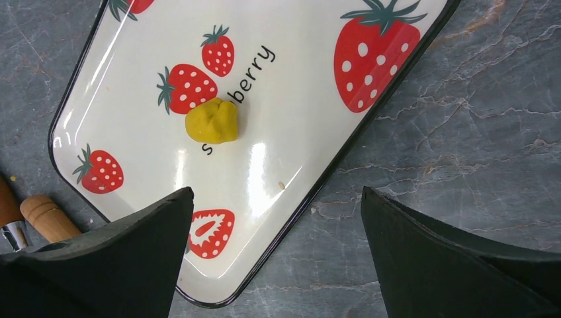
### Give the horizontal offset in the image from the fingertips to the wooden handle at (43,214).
25.4 centimetres to the left

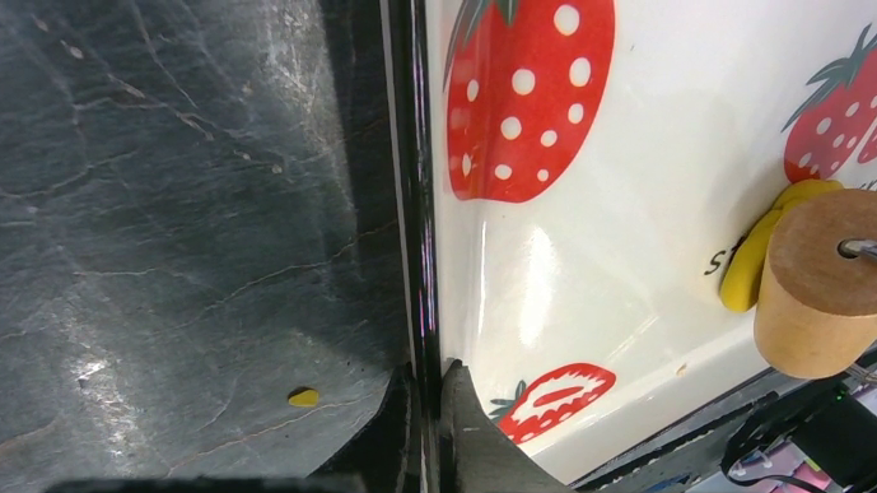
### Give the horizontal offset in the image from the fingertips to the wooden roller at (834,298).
12.4 centimetres to the right

